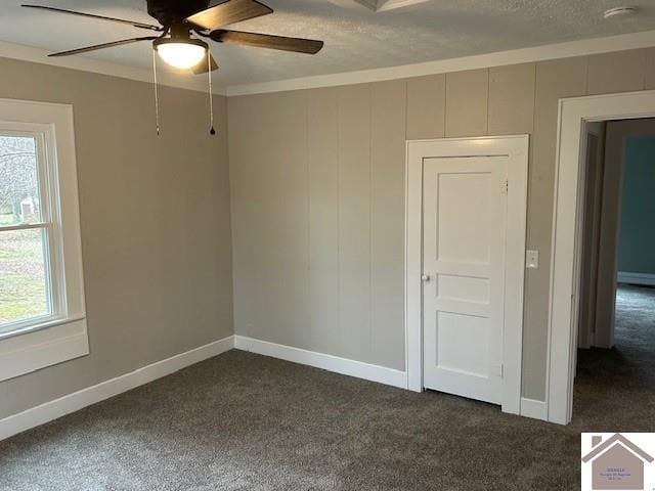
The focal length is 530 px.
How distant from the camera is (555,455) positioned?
309 centimetres

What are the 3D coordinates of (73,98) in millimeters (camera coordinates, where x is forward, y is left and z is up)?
(3621, 1740, 1005)

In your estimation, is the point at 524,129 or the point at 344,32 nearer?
the point at 344,32

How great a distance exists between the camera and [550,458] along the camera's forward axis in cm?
306

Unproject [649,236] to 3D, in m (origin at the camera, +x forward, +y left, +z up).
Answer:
(7.87, -4.79, 0.13)

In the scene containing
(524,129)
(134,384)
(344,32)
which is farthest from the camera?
(134,384)

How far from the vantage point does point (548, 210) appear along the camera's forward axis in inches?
134

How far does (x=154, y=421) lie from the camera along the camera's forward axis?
11.8 feet

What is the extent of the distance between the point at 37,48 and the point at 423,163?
2659 millimetres

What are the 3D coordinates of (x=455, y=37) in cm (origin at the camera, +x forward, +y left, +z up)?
(305, -74, 120)

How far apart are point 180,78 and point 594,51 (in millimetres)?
3009

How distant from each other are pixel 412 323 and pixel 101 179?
100 inches

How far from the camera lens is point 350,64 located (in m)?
3.78

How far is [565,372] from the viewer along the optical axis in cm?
346

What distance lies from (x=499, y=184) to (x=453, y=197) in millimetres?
339

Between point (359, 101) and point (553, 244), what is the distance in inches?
69.8

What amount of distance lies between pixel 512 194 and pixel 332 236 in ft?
4.93

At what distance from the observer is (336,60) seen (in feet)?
12.0

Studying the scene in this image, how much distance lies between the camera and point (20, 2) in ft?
8.05

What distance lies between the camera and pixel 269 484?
9.37 feet

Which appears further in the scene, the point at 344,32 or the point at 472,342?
the point at 472,342

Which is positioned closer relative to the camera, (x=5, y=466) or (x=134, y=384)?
(x=5, y=466)

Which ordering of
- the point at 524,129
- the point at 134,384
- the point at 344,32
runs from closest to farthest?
the point at 344,32, the point at 524,129, the point at 134,384
